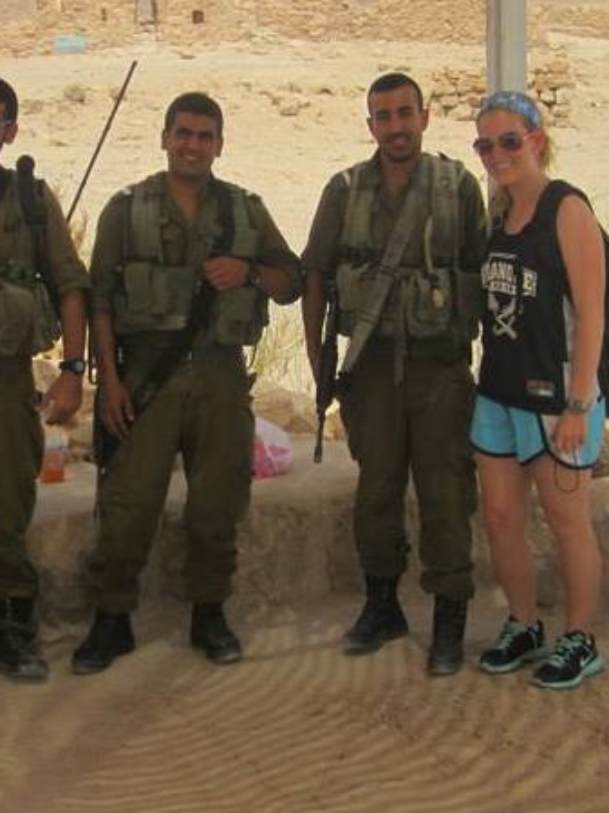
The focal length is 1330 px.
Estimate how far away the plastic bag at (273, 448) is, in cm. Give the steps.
Endpoints: (263, 417), (260, 479)
Actual size ≈ 22.0 cm
Apparent size = √((263 - 260)² + (479 - 417)²) = 62 px
Distance = focal length · actual size / apparent size = 1330 · 22.0 / 62 = 471.9 cm
